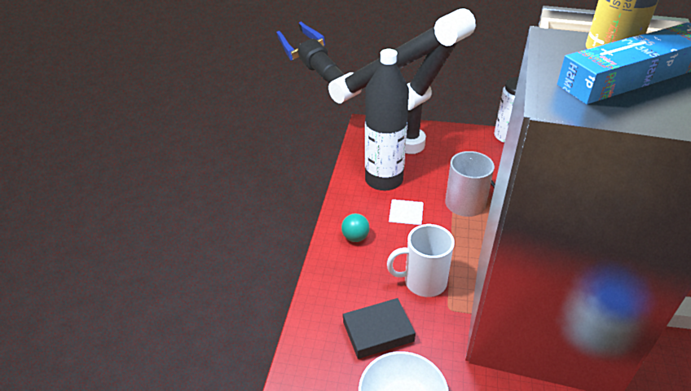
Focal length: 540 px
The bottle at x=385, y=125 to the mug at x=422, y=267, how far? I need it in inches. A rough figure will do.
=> roughly 12 in
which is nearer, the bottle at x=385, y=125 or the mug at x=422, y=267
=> the mug
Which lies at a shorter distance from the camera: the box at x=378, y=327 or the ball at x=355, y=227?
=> the box
